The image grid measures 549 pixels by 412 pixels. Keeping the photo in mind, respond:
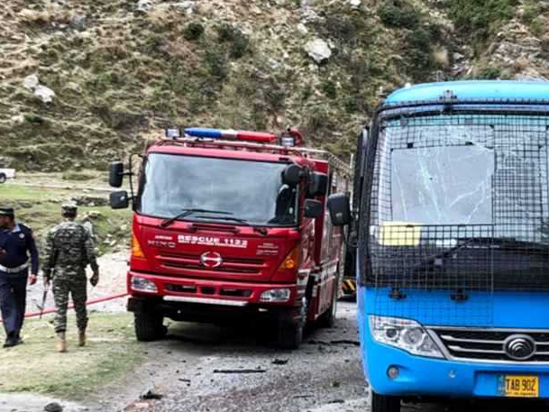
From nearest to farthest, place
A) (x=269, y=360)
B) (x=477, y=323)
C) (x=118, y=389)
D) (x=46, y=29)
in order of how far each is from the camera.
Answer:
(x=477, y=323), (x=118, y=389), (x=269, y=360), (x=46, y=29)

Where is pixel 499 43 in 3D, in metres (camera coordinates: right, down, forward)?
(12.12, -8.73, 55.75)

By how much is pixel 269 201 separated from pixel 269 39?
43534 millimetres

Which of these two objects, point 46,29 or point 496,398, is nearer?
point 496,398

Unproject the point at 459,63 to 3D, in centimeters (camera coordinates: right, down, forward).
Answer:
(1040, -802, 5831)

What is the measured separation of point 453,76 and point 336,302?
38706 mm

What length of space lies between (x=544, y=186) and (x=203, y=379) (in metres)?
5.25

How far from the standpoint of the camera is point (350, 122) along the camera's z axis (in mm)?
54127

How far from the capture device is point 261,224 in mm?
13919

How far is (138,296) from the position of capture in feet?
46.9

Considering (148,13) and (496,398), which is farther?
(148,13)

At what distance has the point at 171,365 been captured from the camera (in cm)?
1288

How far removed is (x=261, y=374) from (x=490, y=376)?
5.04m

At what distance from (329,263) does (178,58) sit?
38087 millimetres

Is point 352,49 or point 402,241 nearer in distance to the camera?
point 402,241

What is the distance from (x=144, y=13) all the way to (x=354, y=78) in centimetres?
1187

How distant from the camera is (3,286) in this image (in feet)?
46.0

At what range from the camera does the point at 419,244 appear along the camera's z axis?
7.78 meters

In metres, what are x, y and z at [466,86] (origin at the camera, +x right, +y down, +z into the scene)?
(1.59, -0.98, 8.56)

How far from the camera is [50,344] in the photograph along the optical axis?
1449 cm

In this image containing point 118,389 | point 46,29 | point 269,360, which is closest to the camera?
point 118,389

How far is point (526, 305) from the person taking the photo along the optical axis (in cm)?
744

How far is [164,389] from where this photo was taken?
1109cm
